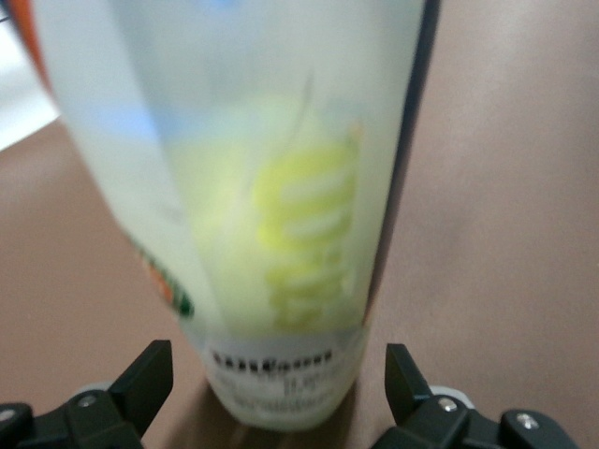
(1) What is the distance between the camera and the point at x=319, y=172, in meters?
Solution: Close to 0.077 m.
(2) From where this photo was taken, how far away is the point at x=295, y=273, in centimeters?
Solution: Approximately 9.1 cm.
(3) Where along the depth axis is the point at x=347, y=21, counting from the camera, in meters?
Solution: 0.063 m from the camera.
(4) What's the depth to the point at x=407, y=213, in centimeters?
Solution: Close to 25.3 cm.
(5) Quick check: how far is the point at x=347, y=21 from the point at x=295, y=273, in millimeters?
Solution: roughly 56 mm
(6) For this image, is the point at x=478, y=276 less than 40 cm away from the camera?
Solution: Yes
